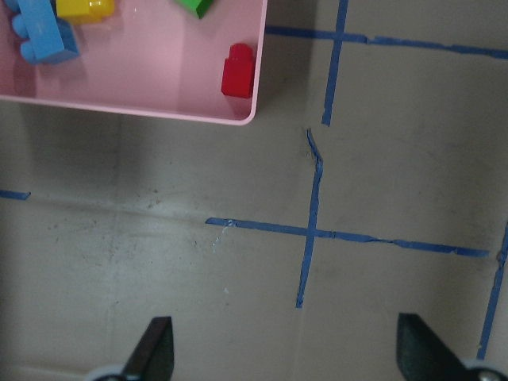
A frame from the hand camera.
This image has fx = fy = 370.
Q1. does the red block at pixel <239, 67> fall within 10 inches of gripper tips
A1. No

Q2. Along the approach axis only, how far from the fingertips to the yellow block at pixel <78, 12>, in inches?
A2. 10.7 inches

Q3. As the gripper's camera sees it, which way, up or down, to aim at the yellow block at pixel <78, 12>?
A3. Up

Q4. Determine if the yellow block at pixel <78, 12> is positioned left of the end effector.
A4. Yes

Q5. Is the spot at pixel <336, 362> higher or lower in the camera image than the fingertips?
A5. Lower

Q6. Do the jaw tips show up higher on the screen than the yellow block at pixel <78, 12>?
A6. No

